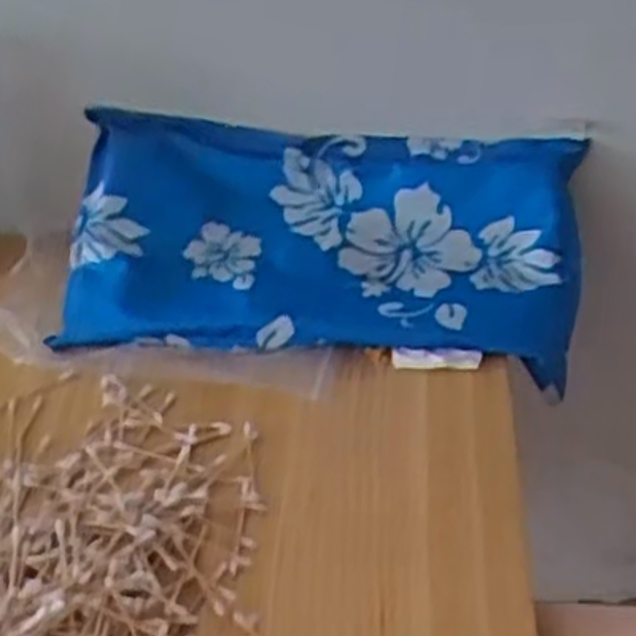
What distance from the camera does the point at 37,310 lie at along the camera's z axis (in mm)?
685

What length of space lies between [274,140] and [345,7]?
0.11m

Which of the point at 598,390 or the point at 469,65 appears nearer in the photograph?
the point at 469,65

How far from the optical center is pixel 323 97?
0.70 m

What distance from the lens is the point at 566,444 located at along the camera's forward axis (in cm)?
81.9

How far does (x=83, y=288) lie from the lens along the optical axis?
27.38 inches

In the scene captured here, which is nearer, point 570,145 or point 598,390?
point 570,145

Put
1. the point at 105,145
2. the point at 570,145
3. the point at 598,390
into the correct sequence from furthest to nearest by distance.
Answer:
the point at 598,390
the point at 105,145
the point at 570,145

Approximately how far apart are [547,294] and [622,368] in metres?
0.13

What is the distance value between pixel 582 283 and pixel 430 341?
0.11m

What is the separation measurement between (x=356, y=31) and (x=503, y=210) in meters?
0.14

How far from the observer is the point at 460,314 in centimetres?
63.9

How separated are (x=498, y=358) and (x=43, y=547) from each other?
293mm

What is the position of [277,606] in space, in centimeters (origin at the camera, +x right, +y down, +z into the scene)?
(-2.1, 15.1, 52.8)

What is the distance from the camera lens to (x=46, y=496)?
592 millimetres

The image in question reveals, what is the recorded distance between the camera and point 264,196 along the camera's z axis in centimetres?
68.2

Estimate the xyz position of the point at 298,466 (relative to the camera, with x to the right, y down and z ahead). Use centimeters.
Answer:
(-1.2, 9.2, 63.2)

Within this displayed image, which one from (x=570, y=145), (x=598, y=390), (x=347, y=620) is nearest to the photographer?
(x=347, y=620)

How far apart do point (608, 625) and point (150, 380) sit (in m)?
0.31

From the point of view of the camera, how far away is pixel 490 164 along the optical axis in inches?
24.97

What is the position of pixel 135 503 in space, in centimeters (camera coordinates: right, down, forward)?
(-10.1, 10.3, 56.4)

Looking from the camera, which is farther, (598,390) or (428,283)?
(598,390)

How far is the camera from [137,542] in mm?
546
